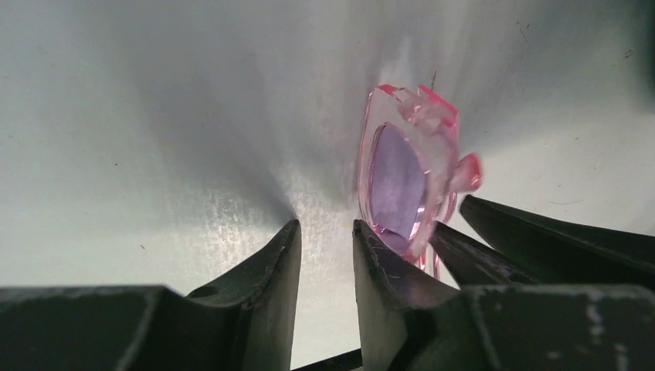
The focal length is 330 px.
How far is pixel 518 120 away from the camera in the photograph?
0.156 metres

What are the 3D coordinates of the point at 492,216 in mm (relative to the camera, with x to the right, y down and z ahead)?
(70, 12, 141)

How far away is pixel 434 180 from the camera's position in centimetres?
12.0

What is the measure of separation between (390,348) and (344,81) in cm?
8.4

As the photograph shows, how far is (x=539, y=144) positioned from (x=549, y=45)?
0.059 m

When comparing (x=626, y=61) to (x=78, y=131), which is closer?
(x=78, y=131)

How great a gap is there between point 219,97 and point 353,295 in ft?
0.519

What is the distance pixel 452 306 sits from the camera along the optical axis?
3.7 cm

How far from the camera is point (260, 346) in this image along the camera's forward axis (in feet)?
0.205

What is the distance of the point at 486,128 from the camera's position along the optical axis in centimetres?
15.2

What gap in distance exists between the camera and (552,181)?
0.207 m

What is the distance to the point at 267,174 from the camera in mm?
127

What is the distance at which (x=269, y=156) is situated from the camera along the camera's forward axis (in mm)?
121

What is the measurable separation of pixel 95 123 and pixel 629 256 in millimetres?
164

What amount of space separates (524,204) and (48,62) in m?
0.239

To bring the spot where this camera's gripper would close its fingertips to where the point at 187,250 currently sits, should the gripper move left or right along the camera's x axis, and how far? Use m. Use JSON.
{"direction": "left", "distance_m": 0.058}

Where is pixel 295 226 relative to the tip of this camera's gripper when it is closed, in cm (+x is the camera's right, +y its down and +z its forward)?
(-1.2, -0.2, -1.5)

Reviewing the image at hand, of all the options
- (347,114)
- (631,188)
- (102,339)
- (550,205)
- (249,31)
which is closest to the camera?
(102,339)

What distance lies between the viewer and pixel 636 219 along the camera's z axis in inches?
12.24

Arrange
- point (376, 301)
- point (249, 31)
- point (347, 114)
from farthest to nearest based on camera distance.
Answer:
point (347, 114)
point (249, 31)
point (376, 301)

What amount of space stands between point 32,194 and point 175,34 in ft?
0.221

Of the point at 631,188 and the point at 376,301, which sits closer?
the point at 376,301

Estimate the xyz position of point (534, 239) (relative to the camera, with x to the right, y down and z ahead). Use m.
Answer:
(0.079, 0.020, 0.127)

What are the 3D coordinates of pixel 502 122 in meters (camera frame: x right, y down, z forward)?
(0.081, -0.030, 0.154)

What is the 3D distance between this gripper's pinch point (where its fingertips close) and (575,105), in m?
0.138

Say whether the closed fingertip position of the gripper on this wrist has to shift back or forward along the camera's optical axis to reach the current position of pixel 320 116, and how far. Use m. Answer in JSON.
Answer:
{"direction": "back", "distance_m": 0.032}

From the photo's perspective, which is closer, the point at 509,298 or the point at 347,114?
the point at 509,298
